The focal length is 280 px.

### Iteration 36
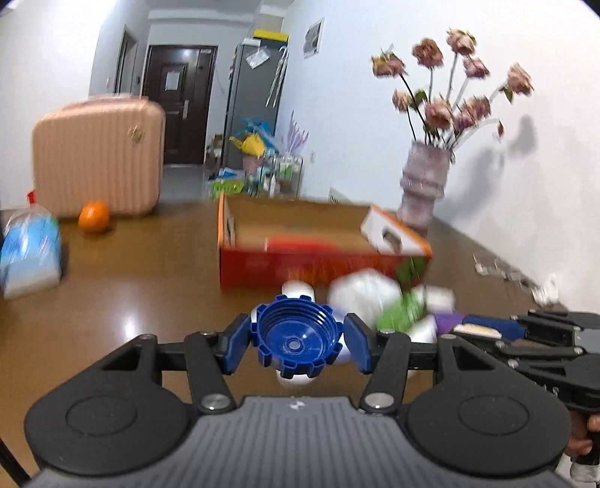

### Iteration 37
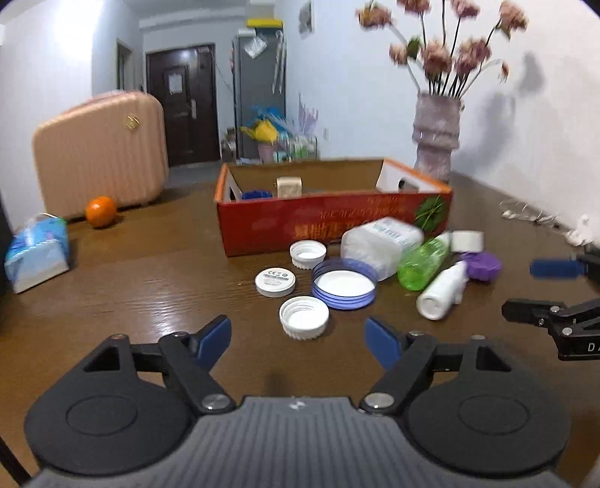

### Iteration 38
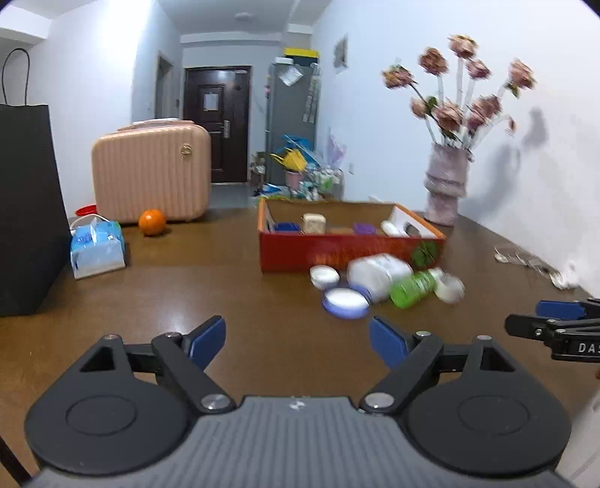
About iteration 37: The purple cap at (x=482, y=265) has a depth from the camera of 268 mm.
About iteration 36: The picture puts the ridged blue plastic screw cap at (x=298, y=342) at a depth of 150 mm.
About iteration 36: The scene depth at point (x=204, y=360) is 80 mm.
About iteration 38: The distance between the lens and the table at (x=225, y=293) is 383 mm.
